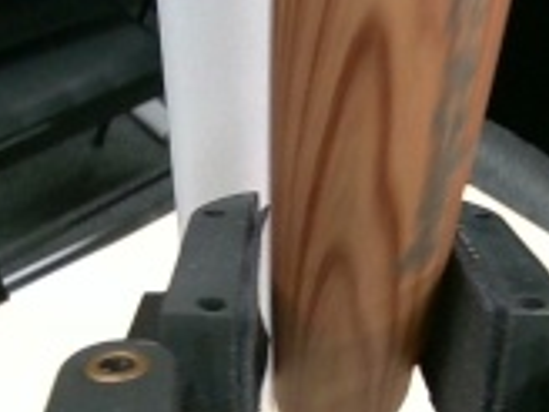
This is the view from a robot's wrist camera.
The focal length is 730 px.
- Measure how far pixel x=222, y=229 and the handle @ x=373, y=142 are from each other. No need to be exact.
- roughly 1 in
- nearer the camera? pixel x=45, y=31 or pixel x=122, y=406
- pixel x=122, y=406
- Pixel x=58, y=132 or pixel x=470, y=249, farther from camera?
- pixel x=58, y=132
- Ranking pixel x=8, y=209 and the handle @ x=373, y=142 by distance from the camera, which comes out farther?
- pixel x=8, y=209
